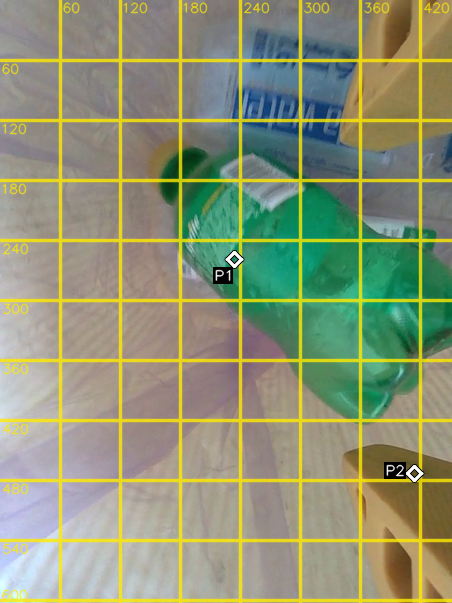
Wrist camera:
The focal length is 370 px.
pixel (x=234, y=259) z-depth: 11.8 centimetres
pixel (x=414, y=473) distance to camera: 8.1 centimetres
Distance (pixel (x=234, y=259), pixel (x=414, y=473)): 7.4 centimetres
